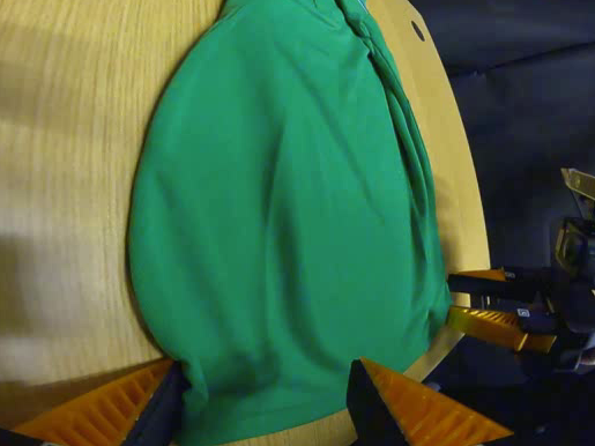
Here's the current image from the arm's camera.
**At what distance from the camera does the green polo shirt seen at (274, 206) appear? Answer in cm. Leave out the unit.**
19.2

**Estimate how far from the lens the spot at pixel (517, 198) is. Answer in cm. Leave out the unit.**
104.5

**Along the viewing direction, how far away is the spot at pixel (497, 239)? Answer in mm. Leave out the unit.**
1142

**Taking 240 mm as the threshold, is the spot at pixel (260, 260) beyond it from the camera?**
no

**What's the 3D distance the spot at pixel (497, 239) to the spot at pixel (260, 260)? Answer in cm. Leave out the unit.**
119.5

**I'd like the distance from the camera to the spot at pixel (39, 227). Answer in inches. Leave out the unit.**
4.2

